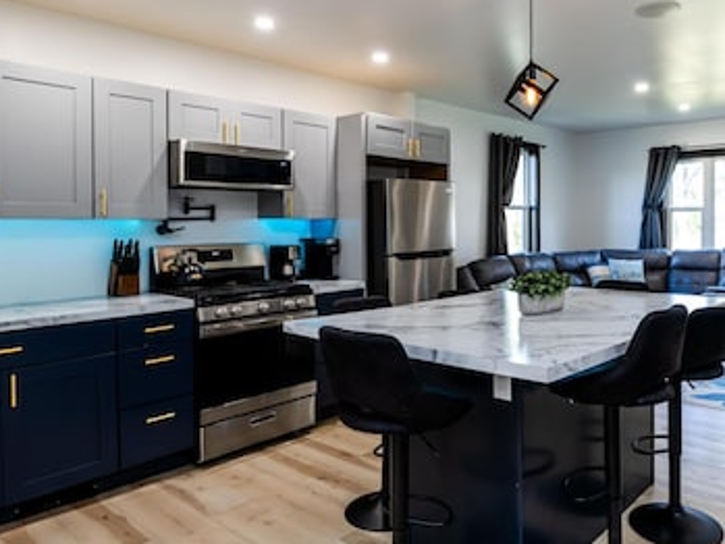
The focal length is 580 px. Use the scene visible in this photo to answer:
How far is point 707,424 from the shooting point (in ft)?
12.2

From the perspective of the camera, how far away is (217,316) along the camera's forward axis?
3.71m

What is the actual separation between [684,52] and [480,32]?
1.70m

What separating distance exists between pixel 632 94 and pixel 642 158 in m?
2.22

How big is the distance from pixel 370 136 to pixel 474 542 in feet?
10.3

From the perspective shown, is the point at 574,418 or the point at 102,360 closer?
the point at 574,418

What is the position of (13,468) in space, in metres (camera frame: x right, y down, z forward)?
(-1.58, 0.90, 3.14)

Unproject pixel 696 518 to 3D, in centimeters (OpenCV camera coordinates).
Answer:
(154, 113, 255)

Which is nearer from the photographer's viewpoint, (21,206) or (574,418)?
(574,418)

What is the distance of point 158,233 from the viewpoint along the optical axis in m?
4.15

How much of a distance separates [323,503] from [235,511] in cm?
42

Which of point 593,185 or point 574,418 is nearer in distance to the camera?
point 574,418

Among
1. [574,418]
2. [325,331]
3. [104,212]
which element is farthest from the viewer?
[104,212]

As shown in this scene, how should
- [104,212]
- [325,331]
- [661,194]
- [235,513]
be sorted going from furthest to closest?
1. [661,194]
2. [104,212]
3. [235,513]
4. [325,331]

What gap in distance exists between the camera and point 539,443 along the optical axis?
2.20m

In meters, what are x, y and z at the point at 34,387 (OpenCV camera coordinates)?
(-1.53, 0.53, 3.16)

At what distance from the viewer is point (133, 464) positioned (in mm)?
3498

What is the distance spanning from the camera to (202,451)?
12.1 feet

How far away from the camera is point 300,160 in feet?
14.8

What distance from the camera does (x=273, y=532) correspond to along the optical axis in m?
2.88

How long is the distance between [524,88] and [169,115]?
7.42ft

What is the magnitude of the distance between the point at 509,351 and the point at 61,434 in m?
2.47

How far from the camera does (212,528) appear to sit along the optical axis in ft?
9.73
